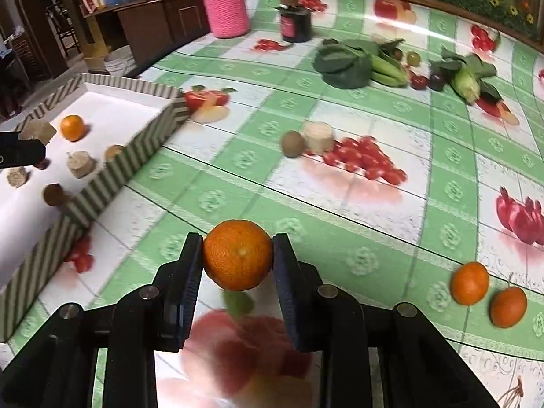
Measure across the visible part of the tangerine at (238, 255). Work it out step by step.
Actual size ~ 3.2 cm
Edges: (238, 219), (238, 292)
Apparent size = 292 - 219 = 73 px
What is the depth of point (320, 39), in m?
0.431
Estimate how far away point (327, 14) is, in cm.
47.8
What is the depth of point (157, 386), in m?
0.127
